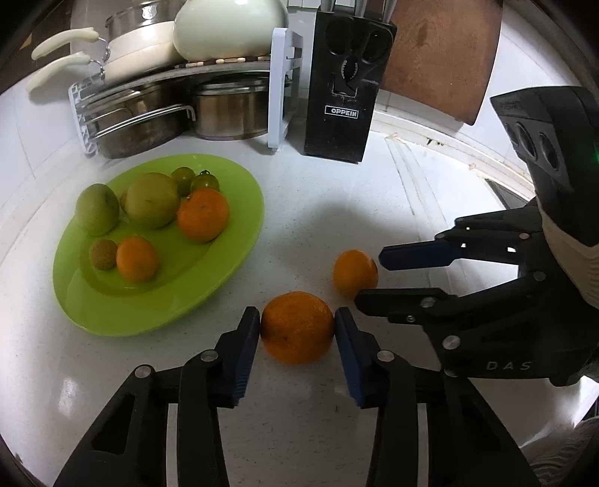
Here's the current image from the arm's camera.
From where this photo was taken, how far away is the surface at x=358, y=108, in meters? about 0.236 meters
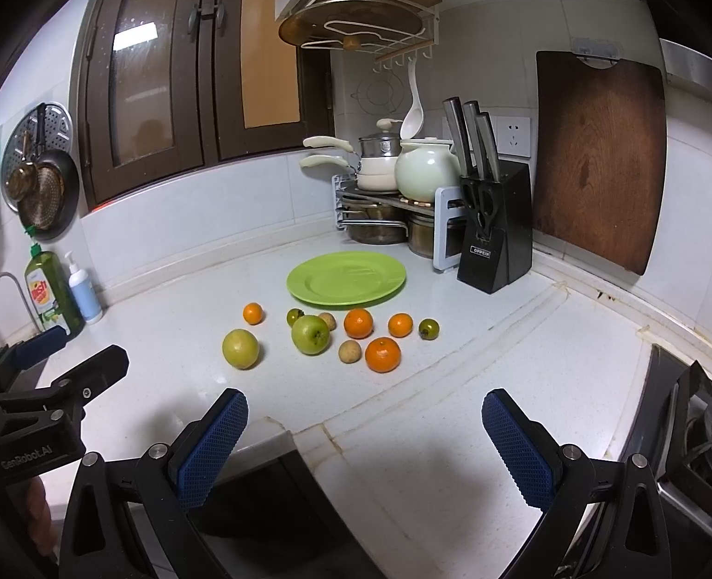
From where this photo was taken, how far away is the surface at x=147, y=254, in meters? about 0.585 meters
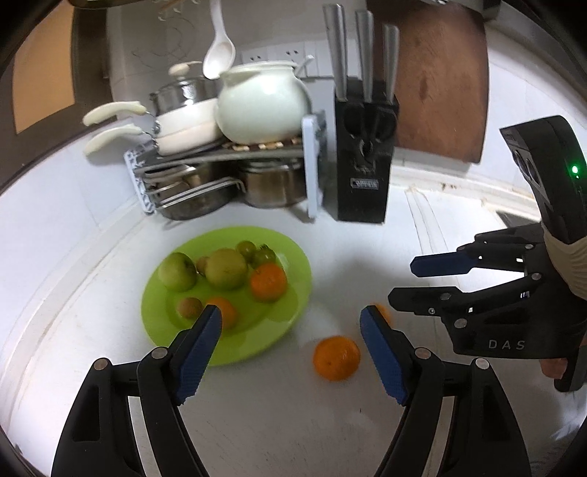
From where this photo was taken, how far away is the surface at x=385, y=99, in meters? about 0.222 meters
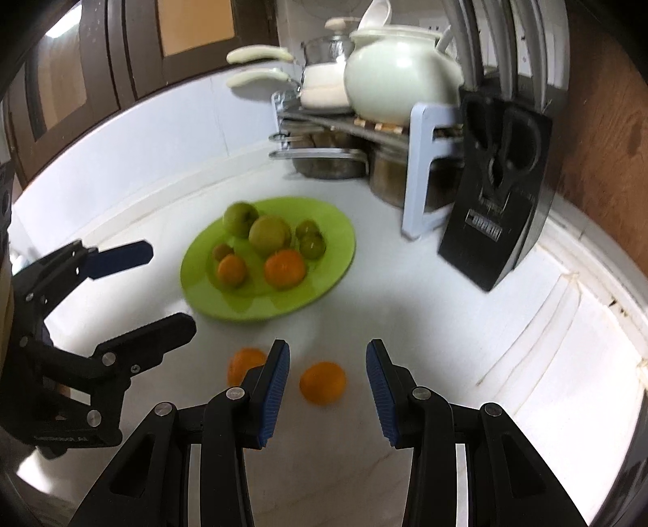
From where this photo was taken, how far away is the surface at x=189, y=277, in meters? about 0.266 meters
